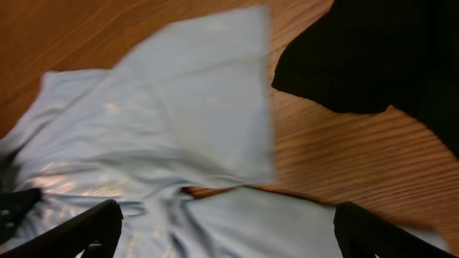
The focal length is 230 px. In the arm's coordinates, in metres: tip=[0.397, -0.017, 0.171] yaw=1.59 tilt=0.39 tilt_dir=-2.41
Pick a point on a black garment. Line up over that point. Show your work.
Black garment: at (371, 59)
Spot straight below the gripper: (269, 138)
Offset right in the image ≈ 0.095 m
Offset up in the image ≈ 0.082 m
Image right, in the arm's axes = (cos(yaw), sin(yaw)) = (cos(1.59), sin(1.59)) = (-0.019, 1.000)
Image up, in the arm's axes = (-sin(yaw), cos(yaw)) = (-1.000, -0.019)
Move = offset right × image right + offset up × image up = 0.095 × (-0.019, 1.000) + 0.082 × (-1.000, -0.019) = (-0.084, 0.093) m
Goal = tip + move = (0.397, -0.017) + (-0.084, 0.093) = (0.313, 0.076) m
Length of the move = √((-0.084)² + 0.093²) = 0.125 m
Lined up before the move (within 0.02 m)? 0.125 ≥ 0.02, so no
